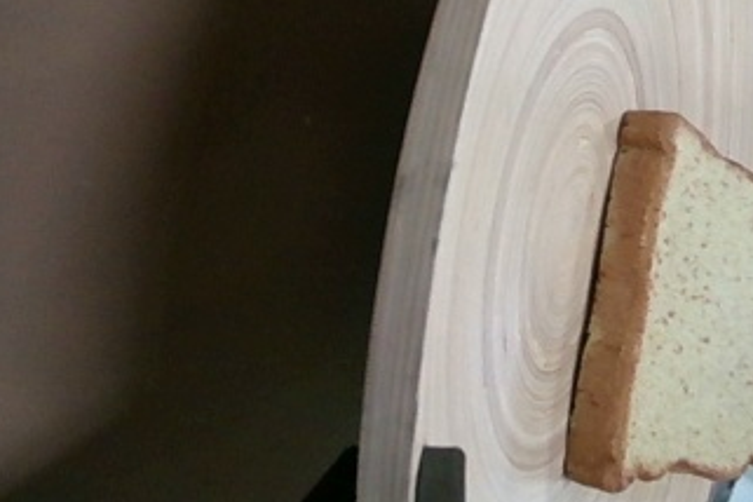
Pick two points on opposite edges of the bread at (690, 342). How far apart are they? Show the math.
True size: about 10.3 cm
Opposite edges: (666, 474), (724, 158)
Apparent size = sqrt((724 - 666)^2 + (474 - 158)^2) = 321 px
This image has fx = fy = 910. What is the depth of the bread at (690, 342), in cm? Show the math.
Distance from the camera = focal length * true size / apparent size = 910 * 10.3 / 321 = 29.2 cm
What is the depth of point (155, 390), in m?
0.166
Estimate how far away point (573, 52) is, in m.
0.239
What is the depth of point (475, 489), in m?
0.216
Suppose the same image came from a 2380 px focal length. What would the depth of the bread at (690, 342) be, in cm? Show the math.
Distance from the camera = focal length * true size / apparent size = 2380 * 10.3 / 321 = 76.4 cm
